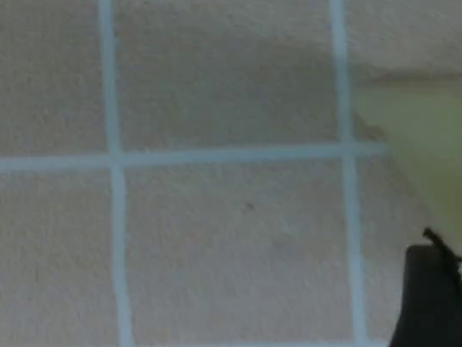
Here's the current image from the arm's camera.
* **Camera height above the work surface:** 0.160 meters
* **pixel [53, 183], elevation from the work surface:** 0.000 meters
